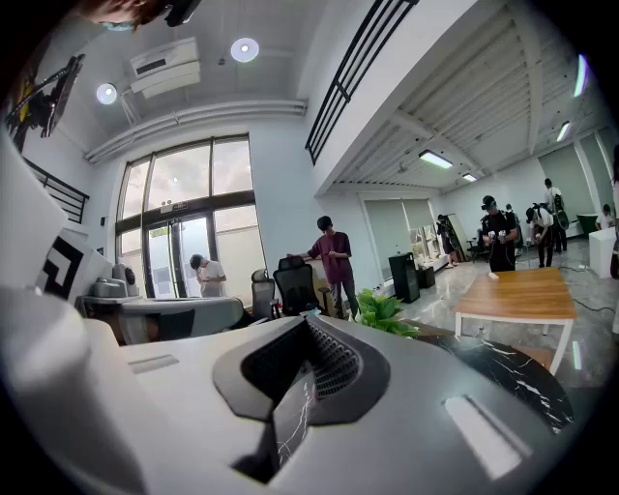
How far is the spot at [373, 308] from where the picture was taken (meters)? 0.432 metres
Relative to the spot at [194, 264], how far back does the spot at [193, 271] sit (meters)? 0.561 metres
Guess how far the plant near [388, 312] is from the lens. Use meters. 0.424 metres
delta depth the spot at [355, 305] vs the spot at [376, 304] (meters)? 1.466 metres
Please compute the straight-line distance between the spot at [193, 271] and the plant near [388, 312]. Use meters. 3.221 metres
